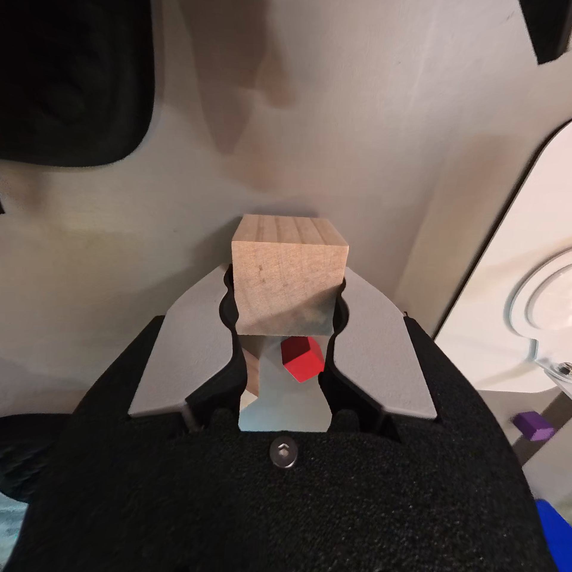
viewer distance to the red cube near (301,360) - 0.18 meters
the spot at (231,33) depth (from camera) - 0.11 meters
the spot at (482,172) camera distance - 0.15 meters
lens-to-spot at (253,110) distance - 0.13 meters
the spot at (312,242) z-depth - 0.10 meters
